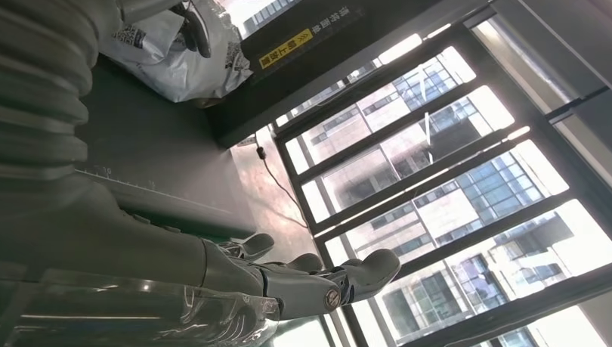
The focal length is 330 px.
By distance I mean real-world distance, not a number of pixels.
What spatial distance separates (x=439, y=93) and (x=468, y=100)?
0.837 ft

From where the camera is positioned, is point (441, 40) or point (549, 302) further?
point (441, 40)

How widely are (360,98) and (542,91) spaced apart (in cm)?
152.8

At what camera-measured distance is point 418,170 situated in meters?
2.791

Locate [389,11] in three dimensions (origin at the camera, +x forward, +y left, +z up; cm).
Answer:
(44.0, -11.3, 21.9)

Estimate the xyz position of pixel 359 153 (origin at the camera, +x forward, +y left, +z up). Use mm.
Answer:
(3115, -511, 188)

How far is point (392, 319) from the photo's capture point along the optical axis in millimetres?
2567

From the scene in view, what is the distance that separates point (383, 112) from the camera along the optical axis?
3135mm

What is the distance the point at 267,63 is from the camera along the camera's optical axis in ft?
1.613

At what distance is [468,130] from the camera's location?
2708mm

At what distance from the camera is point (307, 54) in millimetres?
472

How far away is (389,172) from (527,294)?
1.359 meters

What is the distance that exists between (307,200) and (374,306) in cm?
114.5

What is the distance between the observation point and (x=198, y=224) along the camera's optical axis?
0.365 m

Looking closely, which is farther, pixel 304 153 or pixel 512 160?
pixel 304 153

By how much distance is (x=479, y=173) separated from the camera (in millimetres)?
2574

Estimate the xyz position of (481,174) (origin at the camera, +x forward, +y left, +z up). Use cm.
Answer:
(256.6, -140.1, -0.6)

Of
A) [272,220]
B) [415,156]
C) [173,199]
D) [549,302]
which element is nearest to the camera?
[173,199]

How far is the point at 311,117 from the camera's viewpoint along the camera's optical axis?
11.356 ft

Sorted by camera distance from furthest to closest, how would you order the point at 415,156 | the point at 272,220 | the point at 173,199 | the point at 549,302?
1. the point at 415,156
2. the point at 549,302
3. the point at 272,220
4. the point at 173,199

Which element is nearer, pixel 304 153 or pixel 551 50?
pixel 551 50

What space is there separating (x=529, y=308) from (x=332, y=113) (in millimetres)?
2329

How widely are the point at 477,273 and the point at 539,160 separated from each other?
962mm
